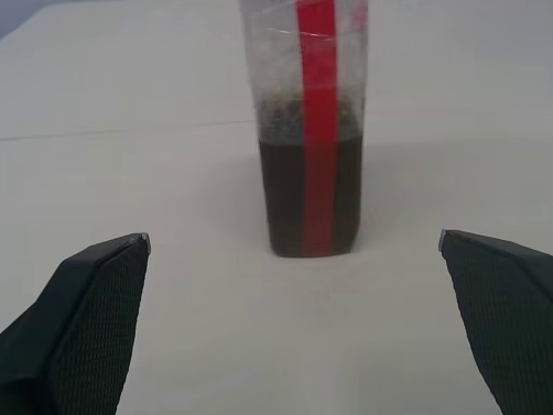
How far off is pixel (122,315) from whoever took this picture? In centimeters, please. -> 8.1 cm
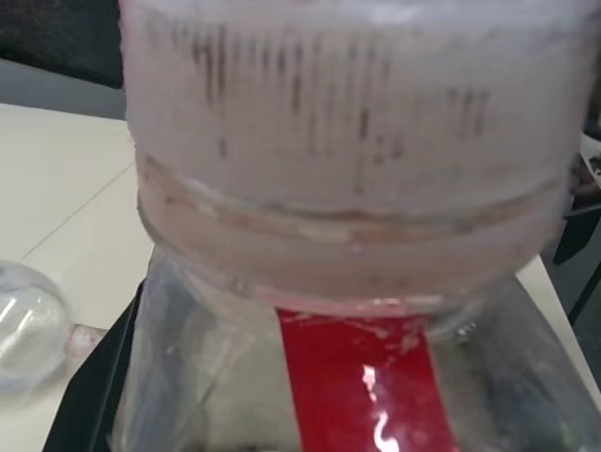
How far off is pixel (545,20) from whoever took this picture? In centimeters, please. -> 6.1 cm
